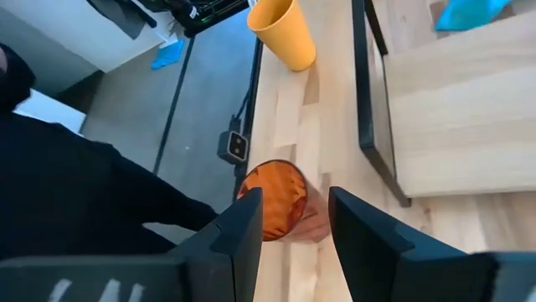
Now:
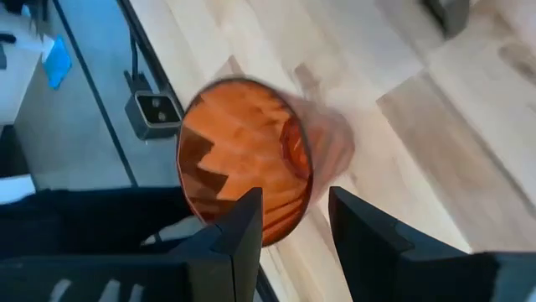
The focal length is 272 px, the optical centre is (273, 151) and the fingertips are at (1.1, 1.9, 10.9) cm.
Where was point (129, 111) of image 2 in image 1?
[222, 137]
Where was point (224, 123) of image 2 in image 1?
[271, 178]
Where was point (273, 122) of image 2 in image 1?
[295, 192]
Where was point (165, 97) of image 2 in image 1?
[244, 140]
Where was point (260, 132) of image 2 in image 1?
[286, 193]
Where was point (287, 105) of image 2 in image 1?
[306, 188]
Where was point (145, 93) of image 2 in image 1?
[236, 133]
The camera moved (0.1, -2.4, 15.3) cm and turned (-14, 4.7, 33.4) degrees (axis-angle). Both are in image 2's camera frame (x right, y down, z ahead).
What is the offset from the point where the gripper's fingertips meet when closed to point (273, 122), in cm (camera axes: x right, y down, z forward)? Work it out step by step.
In image 1: (295, 192)
Lens distortion: small
Corrected for the turn = (295, 192) rotated by (14, -4.7, -33.4) degrees = (274, 116)
Shift in y = 116 - 122 = -6 px, too small to triangulate
Estimated depth ≈ 22.6 cm
Right of the camera = (x - centre x) × depth / focal length = (273 - 273) × 22.6 / 272 = 0.0 cm
Down from the camera = (y - centre y) × depth / focal length = (122 - 151) × 22.6 / 272 = -2.4 cm
Offset = (right, down, depth) - fingertips = (0.0, -2.4, 22.6) - (1.1, 1.9, 10.9) = (-1.1, -4.3, 11.7) cm
If I closed now, would that point be between the fingertips? no
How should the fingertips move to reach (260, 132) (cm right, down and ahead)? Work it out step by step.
In image 1: (286, 193)
Lens distortion: small
Corrected for the turn = (286, 193) rotated by (14, -4.7, -33.4) degrees = (267, 122)
Shift in y = 122 - 132 = -10 px
Pixels from centre = 122 - 151 = -29 px
Depth = (focal length × move down - pixels from centre × move ahead) / shift = (272 × (-2.4) - (-29) × 15.3) / (-10) = (-652.8 - (-443.7)) / (-10) = -209.1 / (-10) = 20.9 cm
Right of the camera = (x - centre x) × depth / focal length = (260 - 273) × 20.9 / 272 = -1.0 cm
Down from the camera = (y - centre y) × depth / focal length = (132 - 151) × 20.9 / 272 = -1.5 cm
Offset = (right, down, depth) - fingertips = (-1.0, -1.5, 20.9) - (1.1, 1.9, 10.9) = (-2.1, -3.4, 10.0) cm
If I closed now, would that point be between the fingertips? no
